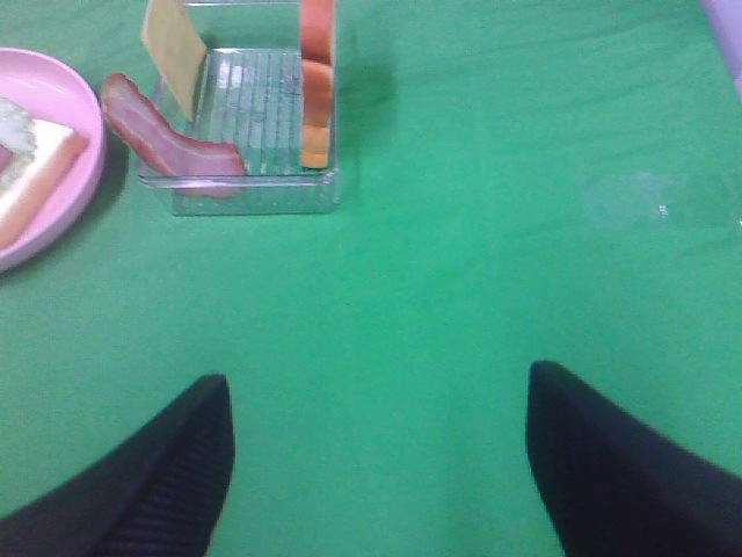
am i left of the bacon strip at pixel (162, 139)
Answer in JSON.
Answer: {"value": false}
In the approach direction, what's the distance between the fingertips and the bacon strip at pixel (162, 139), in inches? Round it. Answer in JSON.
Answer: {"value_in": 12}
